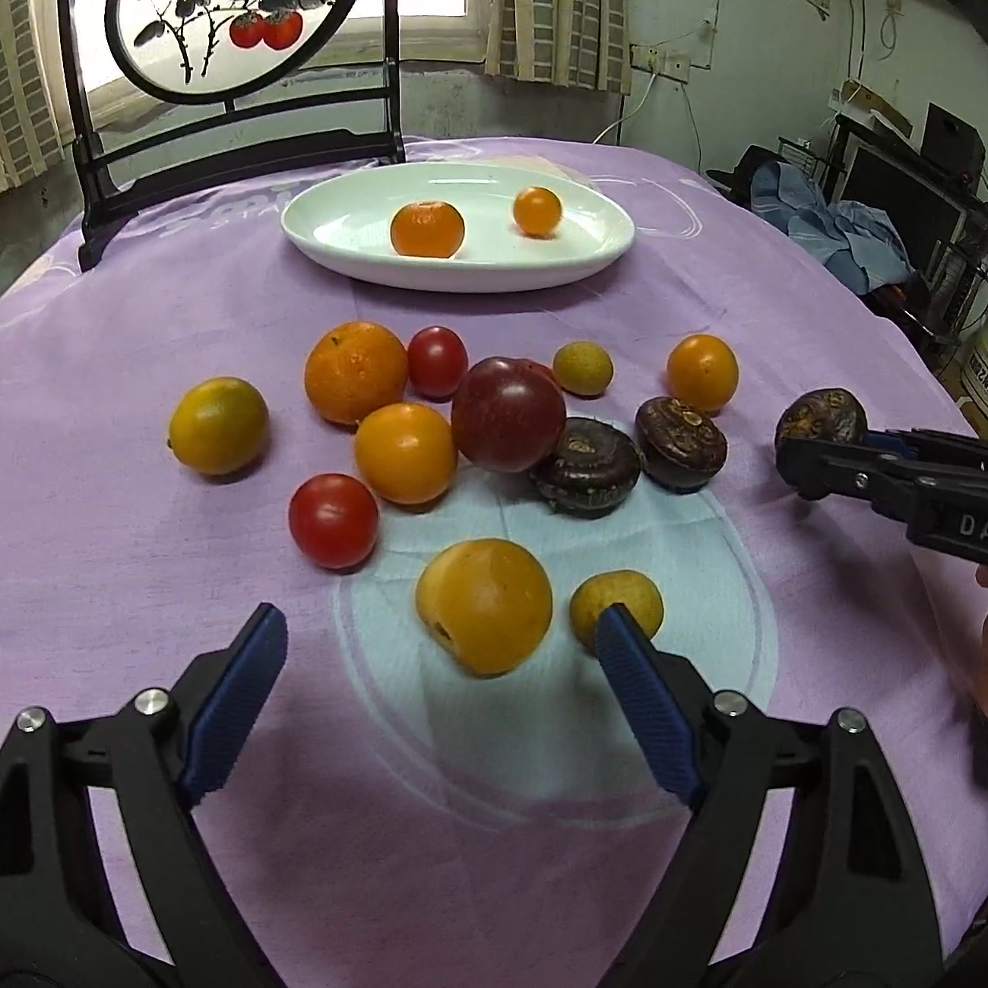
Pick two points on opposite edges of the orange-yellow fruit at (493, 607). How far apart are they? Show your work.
True size ≈ 3.7 cm
Edges: (441, 551), (534, 651)
Apparent size = sqrt((534 - 441)^2 + (651 - 551)^2) = 137 px
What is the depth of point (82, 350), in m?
0.23
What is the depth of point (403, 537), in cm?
16.0
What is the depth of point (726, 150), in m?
0.91
